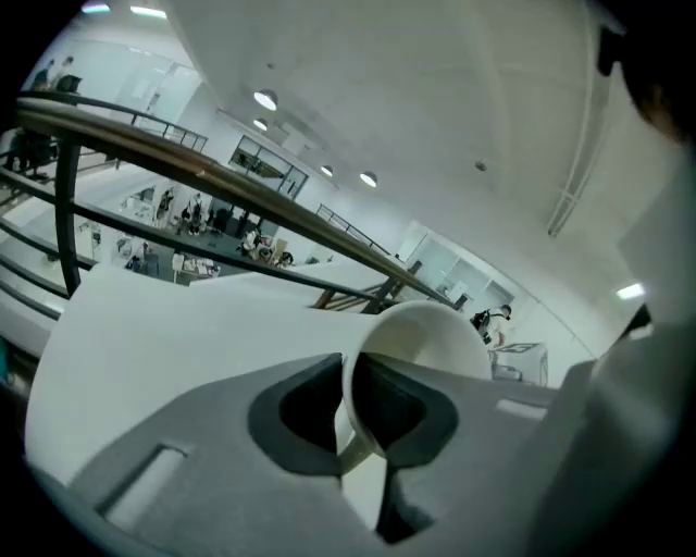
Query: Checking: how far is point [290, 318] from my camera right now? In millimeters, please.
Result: 462mm
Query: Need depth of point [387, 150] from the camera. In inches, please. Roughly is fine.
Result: 153in
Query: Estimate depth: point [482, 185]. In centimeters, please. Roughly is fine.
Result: 287cm
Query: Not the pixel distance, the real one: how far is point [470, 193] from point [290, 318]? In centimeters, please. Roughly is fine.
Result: 486cm
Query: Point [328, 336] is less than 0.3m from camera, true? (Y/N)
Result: N
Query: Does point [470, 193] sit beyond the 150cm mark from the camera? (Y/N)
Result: Y
